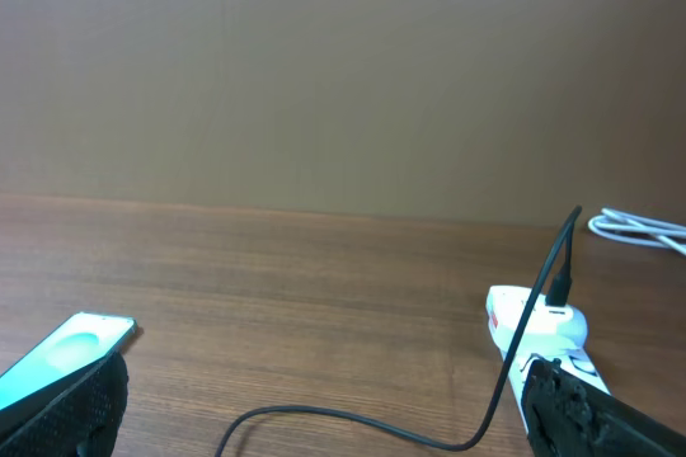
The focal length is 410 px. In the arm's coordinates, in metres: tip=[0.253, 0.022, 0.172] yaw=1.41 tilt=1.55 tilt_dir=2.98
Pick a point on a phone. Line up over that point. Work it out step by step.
Phone: at (92, 335)
Where the gripper would land: below the picture
Gap right in the picture ≈ -0.208 m
Gap up in the picture ≈ 0.217 m
Picture right, in the arm's axes = (cos(yaw), sin(yaw)) = (cos(1.41), sin(1.41)) = (0.160, 0.987)
Picture up, in the arm's axes = (-sin(yaw), cos(yaw)) = (-0.987, 0.160)
Move = gap right * picture right + gap up * picture up = -0.208 * (0.160, 0.987) + 0.217 * (-0.987, 0.160) = (-0.247, -0.171) m
Goal = tip + move = (0.253, 0.022) + (-0.247, -0.171) = (0.006, -0.149) m
Length of the move = sqrt((-0.247)^2 + (-0.171)^2) = 0.300 m
Lined up already (within 0.02 m)? 0.300 >= 0.02, so no
